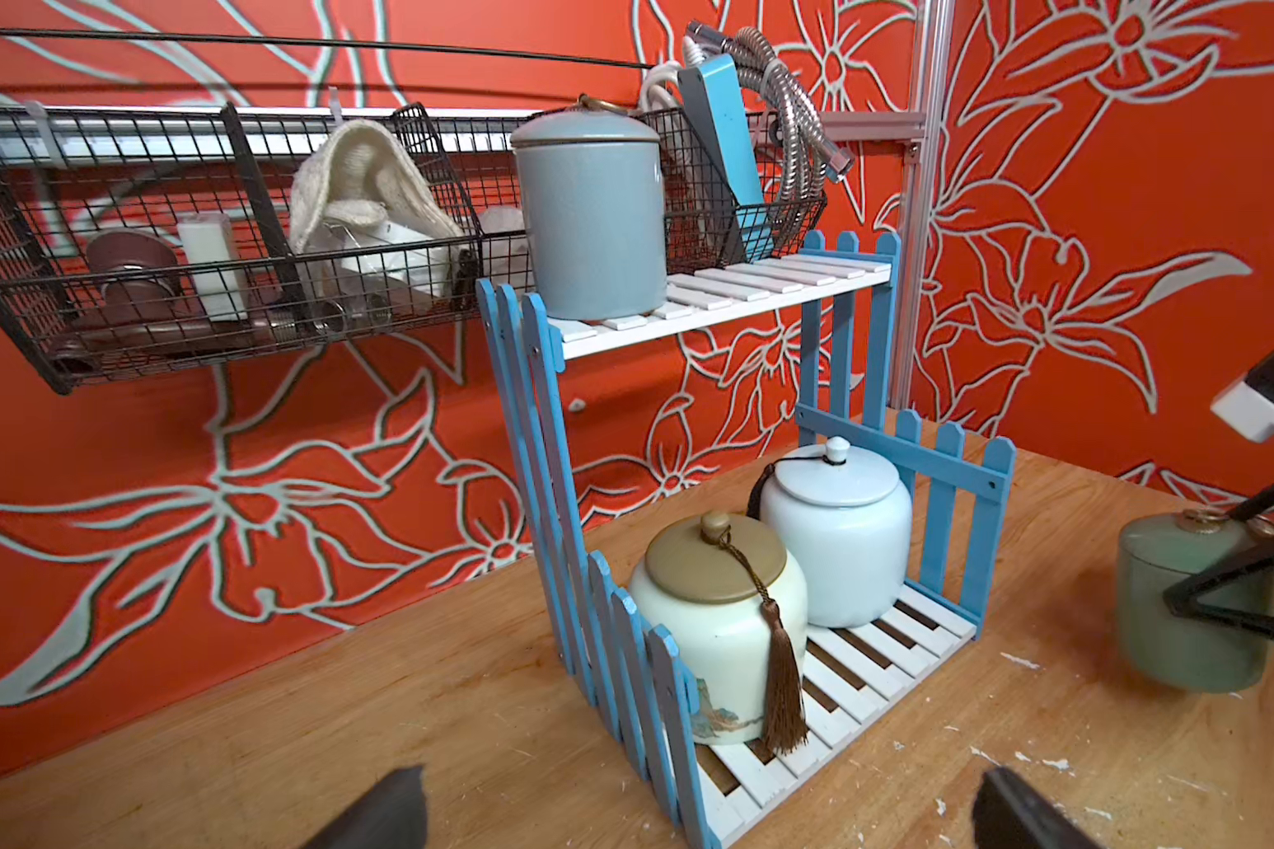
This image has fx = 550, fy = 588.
Operator: Width of the grey-blue tea canister located at [590, 223] please. Measure in centimeters. Leave out the unit.
Robot: 7.3
Operator: Distance, the grey-blue tea canister located at [590, 223] to the upright sage green canister located at [1182, 652], in centimeters? Leave out the unit.
Robot: 44.3
Operator: I'd like to know which is nearer the camera: the upright sage green canister located at [1182, 652] or the grey-blue tea canister located at [590, 223].
Robot: grey-blue tea canister
